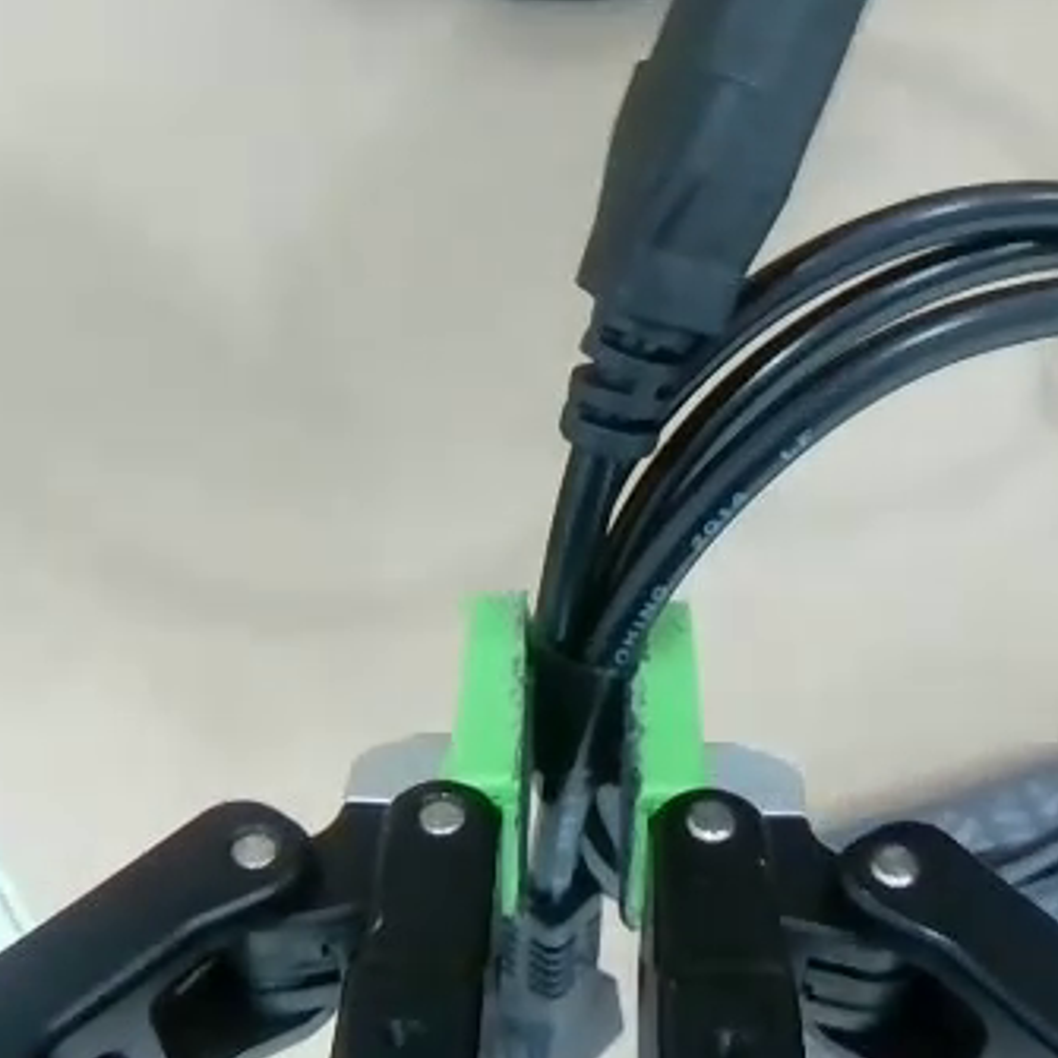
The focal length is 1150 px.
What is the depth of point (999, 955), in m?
0.080
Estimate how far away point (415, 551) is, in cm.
31.9
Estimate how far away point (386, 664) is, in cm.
32.9
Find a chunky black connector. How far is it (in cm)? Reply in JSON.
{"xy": [724, 102], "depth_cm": 10.6}
